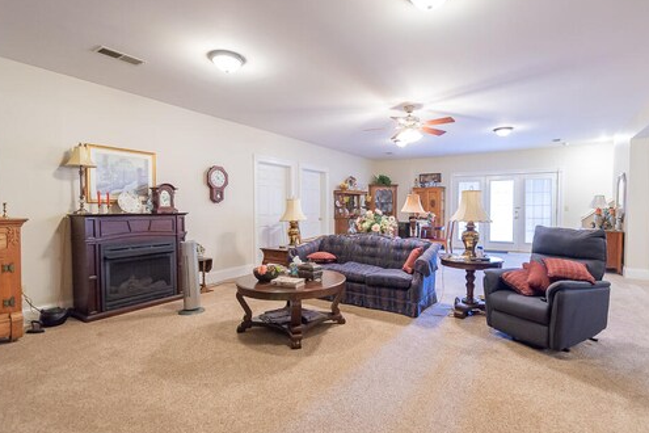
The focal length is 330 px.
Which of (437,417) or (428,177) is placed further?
(428,177)

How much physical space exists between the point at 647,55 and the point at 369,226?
3.31 meters

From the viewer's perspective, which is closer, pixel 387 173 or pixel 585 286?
pixel 585 286

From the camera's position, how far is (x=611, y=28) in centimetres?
240

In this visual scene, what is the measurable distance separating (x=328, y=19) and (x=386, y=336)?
104 inches

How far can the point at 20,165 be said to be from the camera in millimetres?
3399

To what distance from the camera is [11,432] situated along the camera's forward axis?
71.4 inches

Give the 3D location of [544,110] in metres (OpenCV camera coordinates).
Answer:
(3.08, -1.47, 4.48)

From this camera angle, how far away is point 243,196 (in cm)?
559

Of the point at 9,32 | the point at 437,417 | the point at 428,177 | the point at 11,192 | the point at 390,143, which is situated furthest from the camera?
the point at 428,177

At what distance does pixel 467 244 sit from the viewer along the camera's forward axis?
12.1 ft

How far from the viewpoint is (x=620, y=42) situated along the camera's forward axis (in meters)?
2.60

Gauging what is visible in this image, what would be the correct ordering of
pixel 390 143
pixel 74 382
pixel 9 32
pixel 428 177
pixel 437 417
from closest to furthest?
pixel 437 417, pixel 74 382, pixel 9 32, pixel 390 143, pixel 428 177

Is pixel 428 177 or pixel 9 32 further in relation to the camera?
pixel 428 177

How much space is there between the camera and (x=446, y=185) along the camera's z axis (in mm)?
8574

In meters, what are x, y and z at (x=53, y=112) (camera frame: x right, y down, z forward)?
(-2.79, -1.08, 3.58)

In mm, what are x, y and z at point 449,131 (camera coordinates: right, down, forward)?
(2200, -1480, 5719)

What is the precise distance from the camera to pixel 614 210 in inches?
226

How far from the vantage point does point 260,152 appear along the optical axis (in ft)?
19.3

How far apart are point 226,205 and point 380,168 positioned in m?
5.36

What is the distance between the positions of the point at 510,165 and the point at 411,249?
17.4 feet

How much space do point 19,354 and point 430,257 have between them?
12.3 ft

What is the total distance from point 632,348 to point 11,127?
591cm
